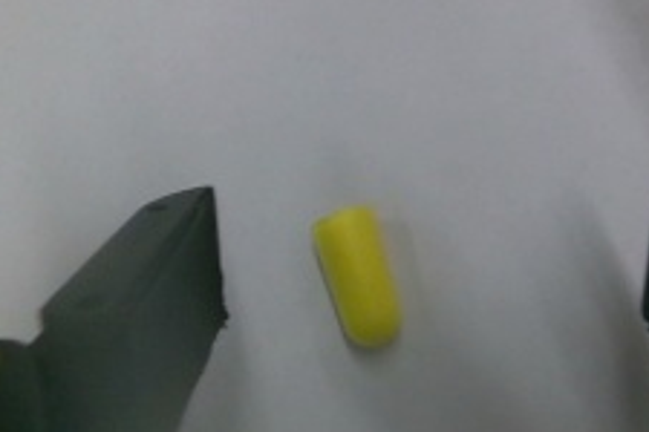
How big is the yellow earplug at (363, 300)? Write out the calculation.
Actual span ≈ 2.6 cm
Opposite edges: (340, 212), (377, 348)
Span in the image = √((377 - 340)² + (348 - 212)²) = 141 px
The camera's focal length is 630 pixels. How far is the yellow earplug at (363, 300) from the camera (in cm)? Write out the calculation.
Distance from the camera = focal length · actual span / span in the image = 630 · 2.6 / 141 = 11.6 cm
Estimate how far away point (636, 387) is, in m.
0.11
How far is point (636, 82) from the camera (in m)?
0.13
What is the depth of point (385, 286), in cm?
11.7
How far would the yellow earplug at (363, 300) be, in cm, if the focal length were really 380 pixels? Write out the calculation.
Distance from the camera = focal length · actual span / span in the image = 380 · 2.6 / 141 = 7.0 cm
